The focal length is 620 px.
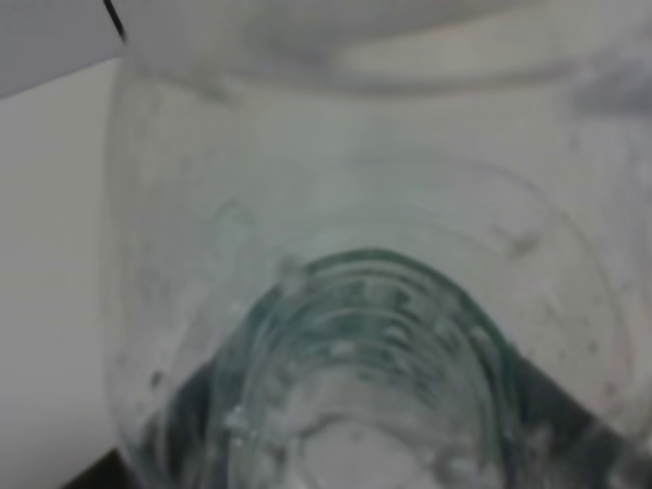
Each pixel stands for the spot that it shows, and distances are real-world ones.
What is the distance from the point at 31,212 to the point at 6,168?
27 mm

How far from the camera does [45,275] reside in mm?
249

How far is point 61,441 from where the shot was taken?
0.218 m

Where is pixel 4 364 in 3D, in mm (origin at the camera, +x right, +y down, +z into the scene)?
(-121, 43, 232)

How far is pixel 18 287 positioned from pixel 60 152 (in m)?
0.066

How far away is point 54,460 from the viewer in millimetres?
215

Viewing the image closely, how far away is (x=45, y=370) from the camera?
9.05 inches

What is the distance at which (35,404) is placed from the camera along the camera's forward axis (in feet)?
0.734

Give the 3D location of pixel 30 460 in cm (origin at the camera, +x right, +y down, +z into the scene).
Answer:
(-10.4, 7.3, 21.5)

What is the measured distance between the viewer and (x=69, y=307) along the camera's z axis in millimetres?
242

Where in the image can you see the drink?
(357,307)

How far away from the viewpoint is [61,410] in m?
0.223

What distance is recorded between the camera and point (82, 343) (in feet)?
0.770

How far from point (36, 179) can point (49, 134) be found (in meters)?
0.024
